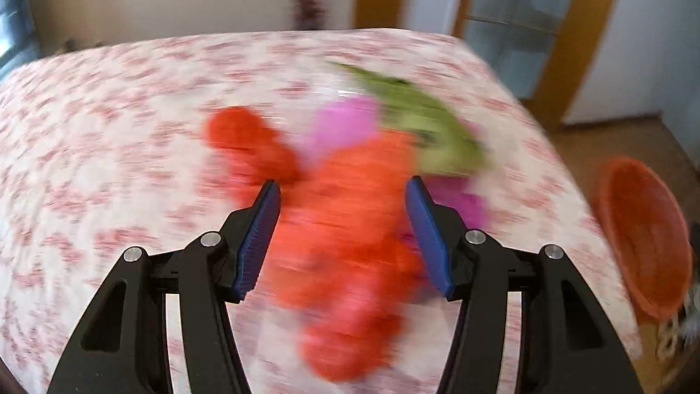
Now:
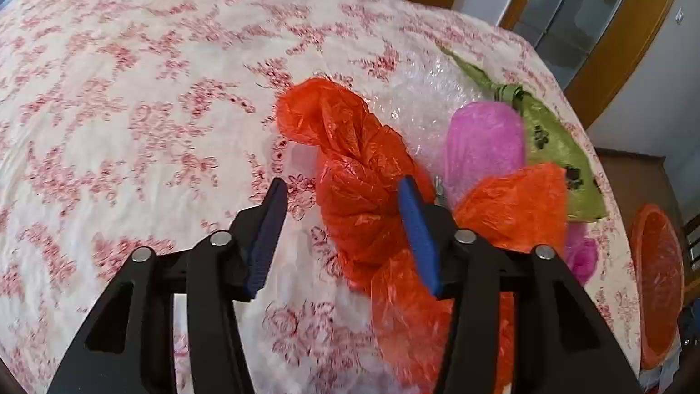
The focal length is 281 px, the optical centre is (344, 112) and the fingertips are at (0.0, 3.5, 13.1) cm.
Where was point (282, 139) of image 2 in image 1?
[219, 153]
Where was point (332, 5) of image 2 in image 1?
[264, 48]
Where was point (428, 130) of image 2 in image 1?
[329, 134]
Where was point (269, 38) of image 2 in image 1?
[212, 84]
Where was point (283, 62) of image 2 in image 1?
[222, 100]
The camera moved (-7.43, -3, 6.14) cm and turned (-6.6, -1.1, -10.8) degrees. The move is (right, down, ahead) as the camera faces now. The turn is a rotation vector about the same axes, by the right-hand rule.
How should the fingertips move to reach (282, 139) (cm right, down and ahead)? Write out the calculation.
Same point in image 1: (219, 153)
Lens distortion: too large to triangulate
Depth ≈ 18.4 cm
Right of the camera = (x − centre x) × depth ÷ focal length = (282 − 344) × 18.4 ÷ 281 = -4.1 cm
Down from the camera = (y − centre y) × depth ÷ focal length = (139 − 112) × 18.4 ÷ 281 = 1.8 cm
Offset = (right, down, depth) − fingertips = (-4.1, 1.8, 18.4) − (0.0, 3.5, 13.1) = (-4.1, -1.7, 5.3) cm
Between the fingers? no
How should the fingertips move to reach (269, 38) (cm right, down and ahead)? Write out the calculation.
Same point in image 1: (212, 84)
Lens distortion: too large to triangulate
Depth ≈ 25.8 cm
Right of the camera ≈ -7.2 cm
Down from the camera ≈ -7.1 cm
Offset = (right, down, depth) − fingertips = (-7.2, -7.1, 25.8) − (0.0, 3.5, 13.1) = (-7.2, -10.6, 12.7) cm
Between the fingers? no
